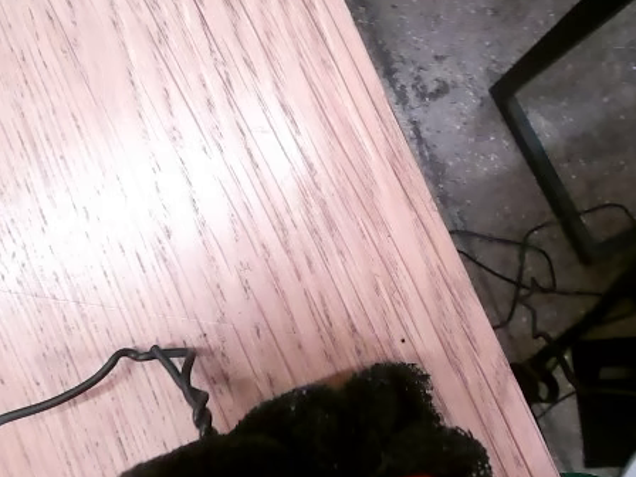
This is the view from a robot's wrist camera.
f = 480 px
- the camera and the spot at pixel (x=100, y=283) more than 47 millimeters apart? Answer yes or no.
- Yes.
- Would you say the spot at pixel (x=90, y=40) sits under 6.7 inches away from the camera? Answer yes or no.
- Yes.
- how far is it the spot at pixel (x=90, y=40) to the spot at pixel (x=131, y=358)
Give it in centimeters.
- Straight line: 5.4 centimeters.
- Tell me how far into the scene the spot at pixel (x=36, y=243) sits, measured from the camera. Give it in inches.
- That's 3.2 inches.
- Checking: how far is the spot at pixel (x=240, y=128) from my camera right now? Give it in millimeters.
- 79 millimeters, roughly.
